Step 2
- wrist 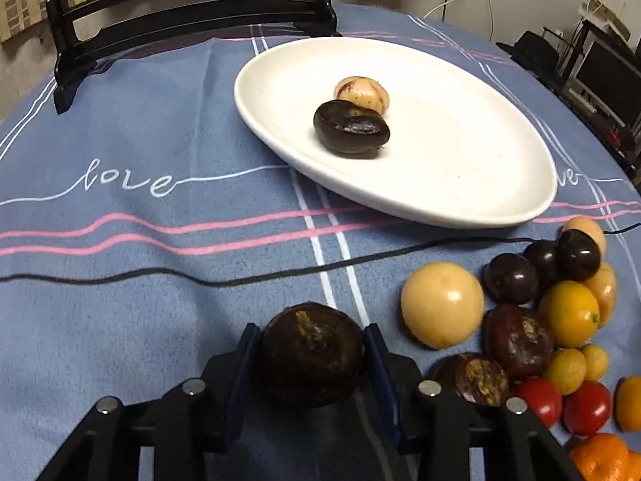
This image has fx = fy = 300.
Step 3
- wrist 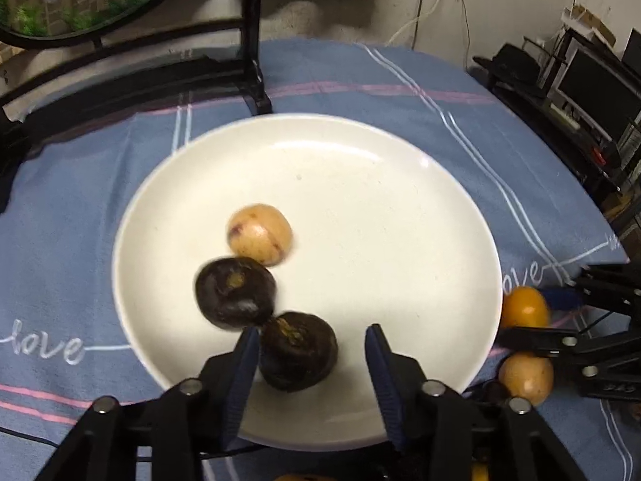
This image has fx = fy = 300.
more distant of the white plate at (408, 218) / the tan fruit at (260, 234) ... The white plate.
